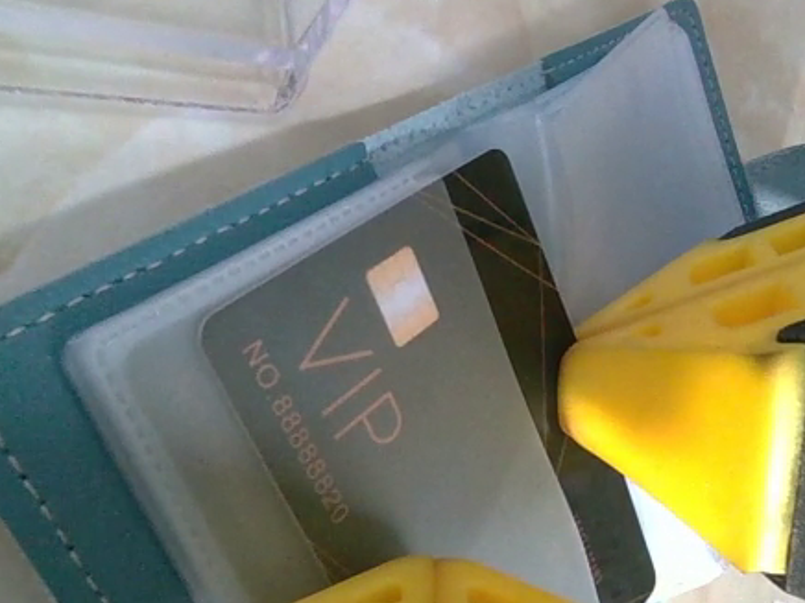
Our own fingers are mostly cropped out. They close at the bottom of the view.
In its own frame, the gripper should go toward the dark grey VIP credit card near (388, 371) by 0.6 centimeters to the left and 2.6 centimeters up.
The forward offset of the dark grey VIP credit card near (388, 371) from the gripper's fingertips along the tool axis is 1.3 centimeters.
